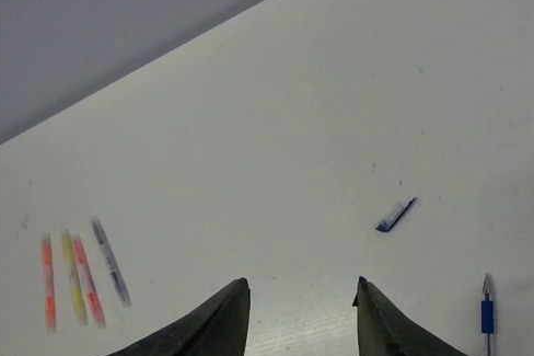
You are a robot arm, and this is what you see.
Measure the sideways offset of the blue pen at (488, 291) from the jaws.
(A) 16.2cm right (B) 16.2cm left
A
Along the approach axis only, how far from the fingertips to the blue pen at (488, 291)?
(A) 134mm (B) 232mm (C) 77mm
A
